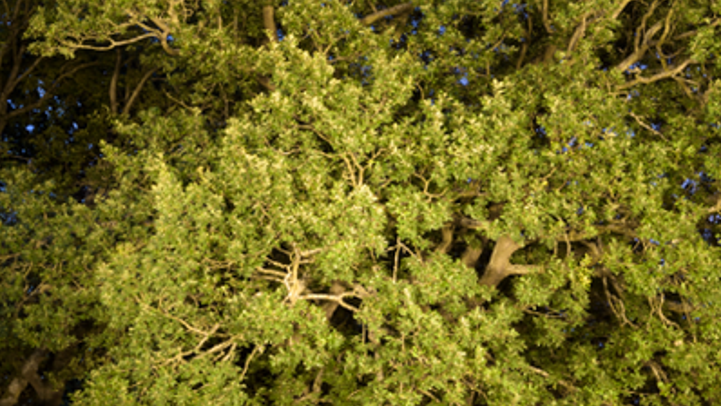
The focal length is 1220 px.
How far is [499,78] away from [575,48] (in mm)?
1642

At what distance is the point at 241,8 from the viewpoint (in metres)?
22.9

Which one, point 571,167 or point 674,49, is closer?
point 571,167

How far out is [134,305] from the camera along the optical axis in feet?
62.9

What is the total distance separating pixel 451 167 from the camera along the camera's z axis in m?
18.5

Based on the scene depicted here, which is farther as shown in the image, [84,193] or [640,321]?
[84,193]

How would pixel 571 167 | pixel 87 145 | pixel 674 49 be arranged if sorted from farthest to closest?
pixel 87 145
pixel 674 49
pixel 571 167

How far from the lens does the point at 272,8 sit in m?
22.5

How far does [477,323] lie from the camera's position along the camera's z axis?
1844 centimetres

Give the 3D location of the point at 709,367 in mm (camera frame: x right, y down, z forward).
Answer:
(5486, 2581, 18936)

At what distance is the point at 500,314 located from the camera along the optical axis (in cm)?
1861

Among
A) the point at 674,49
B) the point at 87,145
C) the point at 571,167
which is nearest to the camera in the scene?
the point at 571,167

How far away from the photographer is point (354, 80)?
19944 millimetres

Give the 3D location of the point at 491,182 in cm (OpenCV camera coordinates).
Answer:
(200, -32, 1844)

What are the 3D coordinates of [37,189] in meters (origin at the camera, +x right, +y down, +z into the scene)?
(-6.14, -0.26, 23.73)

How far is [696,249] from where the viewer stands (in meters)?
18.0

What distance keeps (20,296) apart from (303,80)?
23.0ft

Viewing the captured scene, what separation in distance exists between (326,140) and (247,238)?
2.08 metres

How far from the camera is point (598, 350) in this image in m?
21.7

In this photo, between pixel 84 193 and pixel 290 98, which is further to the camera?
pixel 84 193

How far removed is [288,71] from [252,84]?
3957mm

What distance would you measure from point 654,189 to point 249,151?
6.37m

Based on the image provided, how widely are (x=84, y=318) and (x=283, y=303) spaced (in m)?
6.39
